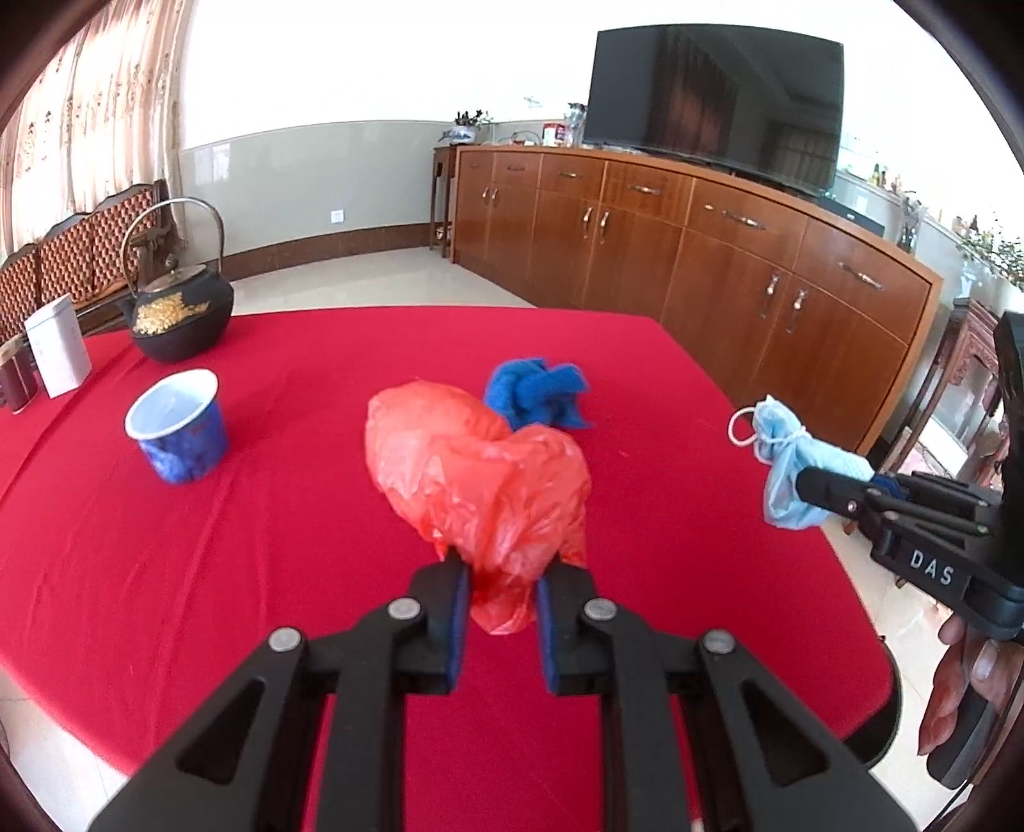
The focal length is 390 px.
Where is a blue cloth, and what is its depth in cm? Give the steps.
Location: (524, 391)
Endpoints: (483, 396), (580, 392)
Apparent span = √((580 - 483)² + (396 - 392)²) = 97 px
True span ≈ 6.5 cm
Depth = focal length · true span / apparent span = 390 · 6.5 / 97 = 26.1 cm
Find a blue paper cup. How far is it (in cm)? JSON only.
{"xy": [176, 440], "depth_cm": 18.9}
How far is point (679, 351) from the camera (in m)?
0.438
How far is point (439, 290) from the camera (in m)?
1.876
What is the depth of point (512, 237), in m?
1.713
